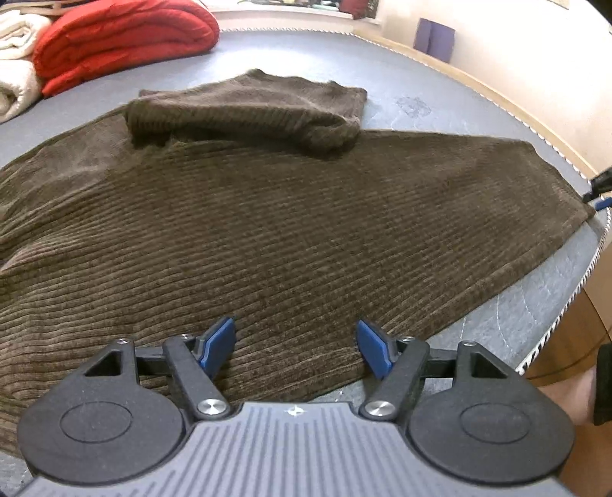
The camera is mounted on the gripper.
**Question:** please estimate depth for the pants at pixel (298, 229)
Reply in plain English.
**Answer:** Roughly 0.219 m.

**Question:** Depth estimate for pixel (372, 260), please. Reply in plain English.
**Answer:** 0.209 m or so.

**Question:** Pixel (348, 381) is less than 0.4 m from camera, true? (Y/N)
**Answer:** Y.

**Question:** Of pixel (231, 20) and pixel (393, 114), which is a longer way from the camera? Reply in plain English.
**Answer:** I'd go with pixel (231, 20).

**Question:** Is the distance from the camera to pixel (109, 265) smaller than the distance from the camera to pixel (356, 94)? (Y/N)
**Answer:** Y.

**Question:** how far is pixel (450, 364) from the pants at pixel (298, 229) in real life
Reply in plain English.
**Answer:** 0.156 m

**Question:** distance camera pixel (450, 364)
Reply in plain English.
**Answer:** Its depth is about 0.086 m.

